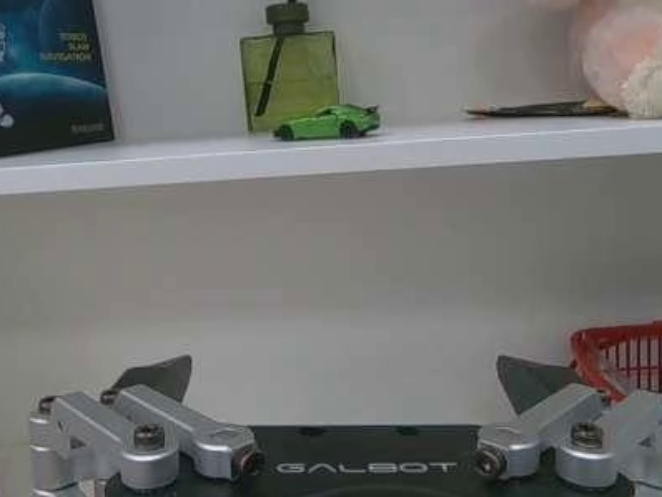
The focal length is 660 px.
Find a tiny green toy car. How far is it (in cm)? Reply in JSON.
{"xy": [345, 122], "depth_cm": 47.3}
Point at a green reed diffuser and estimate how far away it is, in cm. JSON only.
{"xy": [288, 63], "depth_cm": 61.4}
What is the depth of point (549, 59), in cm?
63.8
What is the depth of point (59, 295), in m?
0.715
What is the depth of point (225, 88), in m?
0.660
